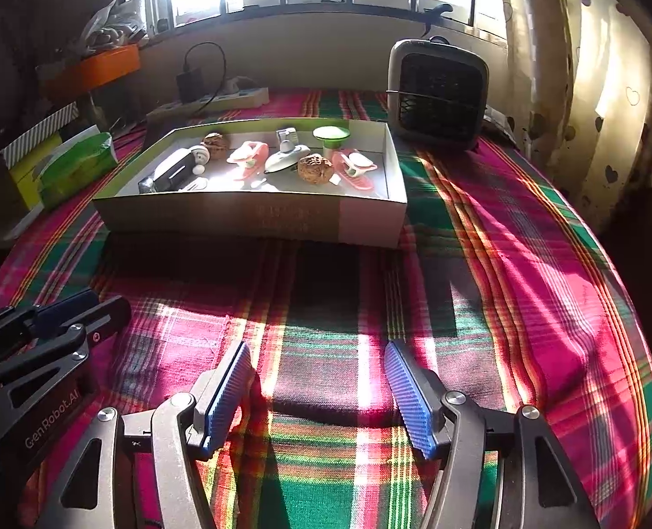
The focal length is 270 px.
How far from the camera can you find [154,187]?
18.7cm

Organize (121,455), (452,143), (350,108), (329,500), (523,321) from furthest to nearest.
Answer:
(350,108)
(452,143)
(523,321)
(329,500)
(121,455)

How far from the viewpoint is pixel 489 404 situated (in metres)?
0.10

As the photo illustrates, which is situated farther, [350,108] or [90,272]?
[350,108]

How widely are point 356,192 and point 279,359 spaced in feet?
0.47

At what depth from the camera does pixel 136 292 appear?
0.14m

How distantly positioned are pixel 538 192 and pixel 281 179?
0.30 meters

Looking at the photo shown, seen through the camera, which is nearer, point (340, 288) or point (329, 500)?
point (329, 500)

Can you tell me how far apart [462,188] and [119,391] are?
30.6 cm

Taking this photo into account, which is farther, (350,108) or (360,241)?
(350,108)

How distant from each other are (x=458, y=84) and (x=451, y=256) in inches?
8.49

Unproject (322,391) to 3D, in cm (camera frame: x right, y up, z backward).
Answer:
(-0.1, -5.6, -11.0)

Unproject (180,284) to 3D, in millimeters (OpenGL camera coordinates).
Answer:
(-89, -12, -150)

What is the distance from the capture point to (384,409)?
103 mm

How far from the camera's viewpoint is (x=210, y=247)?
171 mm

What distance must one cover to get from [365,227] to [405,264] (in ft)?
0.11

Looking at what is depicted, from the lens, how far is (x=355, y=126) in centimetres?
24.6

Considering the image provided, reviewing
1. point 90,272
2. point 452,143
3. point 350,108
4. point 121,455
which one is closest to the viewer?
point 121,455

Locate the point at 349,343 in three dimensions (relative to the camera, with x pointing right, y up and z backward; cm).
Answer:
(1.2, -3.8, -12.7)

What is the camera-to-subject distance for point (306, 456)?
0.297 ft

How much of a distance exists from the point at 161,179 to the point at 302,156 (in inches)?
4.86

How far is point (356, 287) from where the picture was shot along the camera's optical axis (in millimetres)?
151

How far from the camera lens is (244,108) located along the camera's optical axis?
1.347 feet
